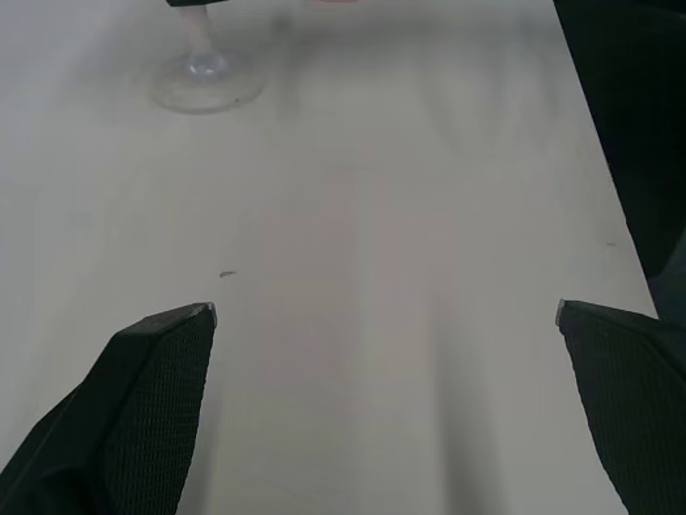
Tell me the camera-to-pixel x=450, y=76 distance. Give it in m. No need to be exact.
0.29 m
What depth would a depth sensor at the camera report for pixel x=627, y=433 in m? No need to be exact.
0.08 m
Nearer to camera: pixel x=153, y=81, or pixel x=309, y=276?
Pixel x=309, y=276
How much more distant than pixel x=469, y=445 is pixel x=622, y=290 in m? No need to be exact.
0.04 m
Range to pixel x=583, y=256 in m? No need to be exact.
0.20 m
